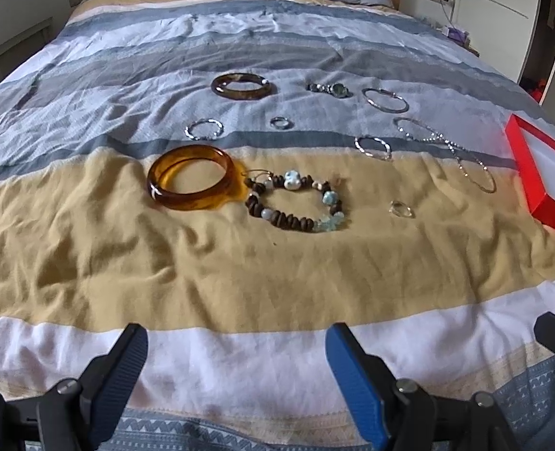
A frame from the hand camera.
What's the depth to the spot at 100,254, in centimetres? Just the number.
18.5

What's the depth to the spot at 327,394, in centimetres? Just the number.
13.1

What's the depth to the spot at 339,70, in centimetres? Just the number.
42.2

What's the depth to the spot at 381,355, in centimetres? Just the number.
15.4

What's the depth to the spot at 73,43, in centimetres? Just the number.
64.0

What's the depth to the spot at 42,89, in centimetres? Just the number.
39.5

